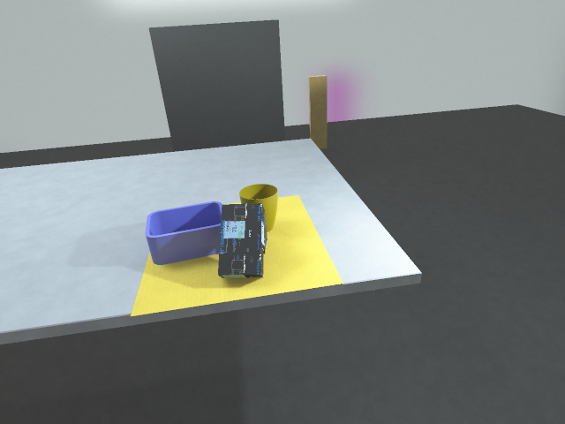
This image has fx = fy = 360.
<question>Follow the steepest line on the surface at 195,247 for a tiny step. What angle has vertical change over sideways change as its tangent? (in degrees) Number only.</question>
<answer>90</answer>
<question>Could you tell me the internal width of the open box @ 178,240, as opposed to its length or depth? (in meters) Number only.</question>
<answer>0.122</answer>
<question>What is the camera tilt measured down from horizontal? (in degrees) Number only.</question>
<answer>27</answer>
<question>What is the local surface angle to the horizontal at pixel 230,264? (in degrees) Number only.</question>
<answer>43</answer>
